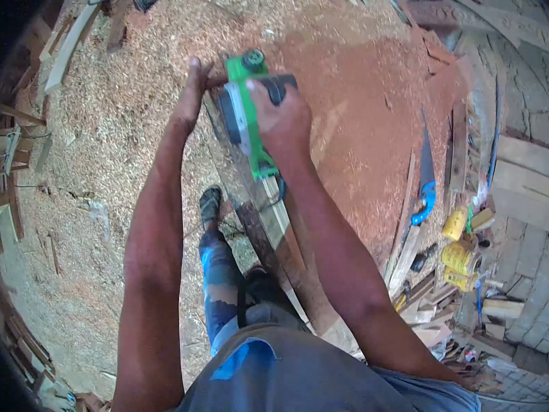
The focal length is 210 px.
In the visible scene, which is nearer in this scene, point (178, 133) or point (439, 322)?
point (178, 133)

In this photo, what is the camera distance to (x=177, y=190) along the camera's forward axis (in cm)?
31.3

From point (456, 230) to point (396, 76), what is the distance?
2.183ft

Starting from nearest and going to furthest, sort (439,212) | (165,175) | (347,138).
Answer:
(165,175) < (347,138) < (439,212)

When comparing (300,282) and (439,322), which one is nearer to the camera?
(300,282)

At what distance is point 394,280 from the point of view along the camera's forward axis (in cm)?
69.1

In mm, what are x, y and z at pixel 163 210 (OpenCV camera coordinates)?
(-162, 5, 276)

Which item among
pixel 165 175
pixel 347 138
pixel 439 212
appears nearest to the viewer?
pixel 165 175

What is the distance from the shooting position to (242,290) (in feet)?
1.973

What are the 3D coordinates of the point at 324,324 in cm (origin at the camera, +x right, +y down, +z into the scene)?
(16.5, 41.5, 63.5)

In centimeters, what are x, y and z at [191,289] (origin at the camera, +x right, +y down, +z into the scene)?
(-54.1, 52.1, 119.6)

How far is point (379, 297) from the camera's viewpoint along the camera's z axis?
26.0 centimetres

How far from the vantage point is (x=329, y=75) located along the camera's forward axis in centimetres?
45.2

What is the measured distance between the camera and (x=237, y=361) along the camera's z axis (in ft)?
0.695

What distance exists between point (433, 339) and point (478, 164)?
1.421 m

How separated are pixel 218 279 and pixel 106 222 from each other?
871mm

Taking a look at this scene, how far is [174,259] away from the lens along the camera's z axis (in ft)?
0.892

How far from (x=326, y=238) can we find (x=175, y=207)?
0.234 meters

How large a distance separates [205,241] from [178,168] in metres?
0.583

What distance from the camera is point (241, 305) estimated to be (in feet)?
1.817

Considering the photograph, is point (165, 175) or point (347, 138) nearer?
point (165, 175)

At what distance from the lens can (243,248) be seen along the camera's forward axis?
125.7 centimetres

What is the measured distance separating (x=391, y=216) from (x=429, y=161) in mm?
243
